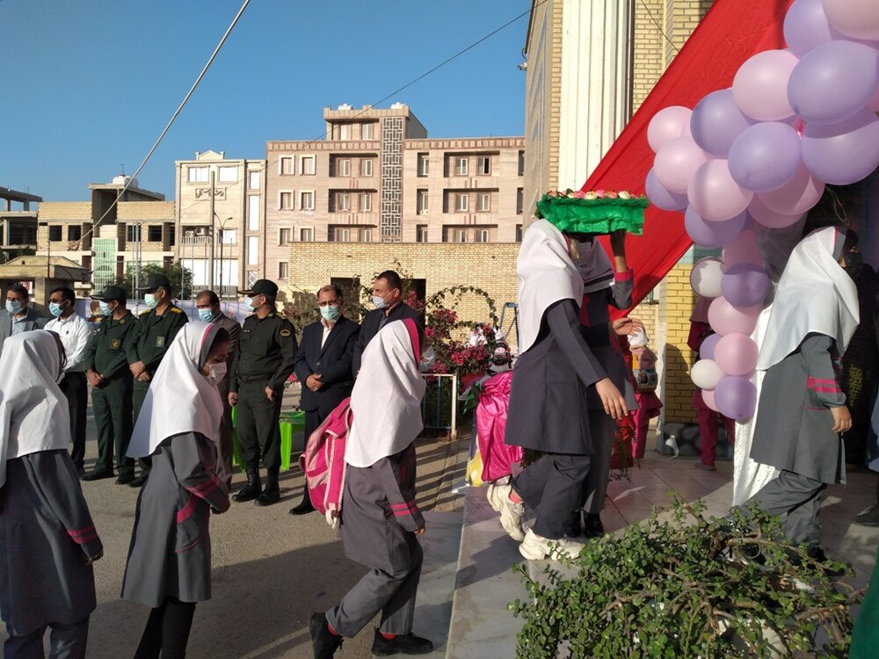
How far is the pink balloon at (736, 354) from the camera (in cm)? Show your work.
Opposite edges: (714, 354), (758, 354)
Real span: about 27.2 cm
Span in the image = 758 - 714 = 44 px
Focal length: about 720 px
Depth = focal length * real span / span in the image = 720 * 27.2 / 44 = 445.1 cm
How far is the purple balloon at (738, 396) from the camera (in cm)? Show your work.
Opposite edges: (737, 376), (737, 421)
Real span: about 27.5 cm
Span in the image = 421 - 376 = 45 px
Depth = focal length * real span / span in the image = 720 * 27.5 / 45 = 440.0 cm
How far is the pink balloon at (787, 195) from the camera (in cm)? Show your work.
Opposite edges: (770, 210), (816, 179)
Real span: about 28.3 cm
Span in the image = sqrt((816 - 770)^2 + (210 - 179)^2) = 55 px
Depth = focal length * real span / span in the image = 720 * 28.3 / 55 = 370.5 cm
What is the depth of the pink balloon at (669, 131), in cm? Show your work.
Opposite edges: (691, 109), (654, 152)
Real span: about 35.8 cm
Span in the image = sqrt((691 - 654)^2 + (152 - 109)^2) = 57 px
Depth = focal length * real span / span in the image = 720 * 35.8 / 57 = 452.2 cm
